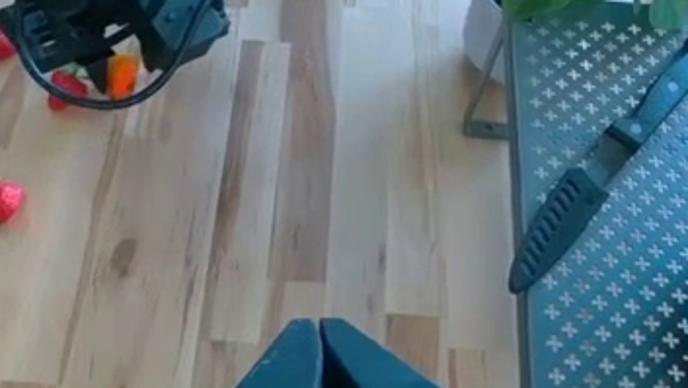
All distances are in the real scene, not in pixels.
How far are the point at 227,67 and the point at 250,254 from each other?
0.182 meters

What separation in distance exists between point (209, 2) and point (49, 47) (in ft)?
0.368

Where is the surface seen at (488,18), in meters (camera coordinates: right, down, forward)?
(0.110, -0.136, 0.517)

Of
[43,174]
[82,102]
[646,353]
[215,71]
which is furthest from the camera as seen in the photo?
[215,71]

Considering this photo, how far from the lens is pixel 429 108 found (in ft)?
1.799

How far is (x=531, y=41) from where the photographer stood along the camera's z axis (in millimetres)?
407

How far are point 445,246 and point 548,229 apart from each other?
0.152 metres

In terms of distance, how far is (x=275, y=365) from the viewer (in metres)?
0.082

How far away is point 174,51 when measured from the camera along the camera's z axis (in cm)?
42.4

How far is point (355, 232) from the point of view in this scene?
0.484 m

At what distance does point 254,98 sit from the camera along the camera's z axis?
539 mm

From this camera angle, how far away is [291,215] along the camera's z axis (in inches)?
19.14

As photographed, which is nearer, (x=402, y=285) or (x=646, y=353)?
(x=646, y=353)

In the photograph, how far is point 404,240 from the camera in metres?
0.484

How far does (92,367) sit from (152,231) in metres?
0.111

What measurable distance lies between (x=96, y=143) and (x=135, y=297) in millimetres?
142

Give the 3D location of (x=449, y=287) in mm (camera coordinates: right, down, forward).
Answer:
(75, 68, 468)

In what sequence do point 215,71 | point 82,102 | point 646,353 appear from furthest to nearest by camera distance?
point 215,71, point 82,102, point 646,353

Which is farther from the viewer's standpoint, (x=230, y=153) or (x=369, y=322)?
(x=230, y=153)

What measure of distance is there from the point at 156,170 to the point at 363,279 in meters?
0.186

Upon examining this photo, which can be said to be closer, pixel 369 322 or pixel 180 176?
pixel 369 322

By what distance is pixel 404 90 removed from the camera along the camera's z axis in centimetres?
55.6

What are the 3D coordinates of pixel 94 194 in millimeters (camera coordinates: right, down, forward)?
(-198, 0, 480)
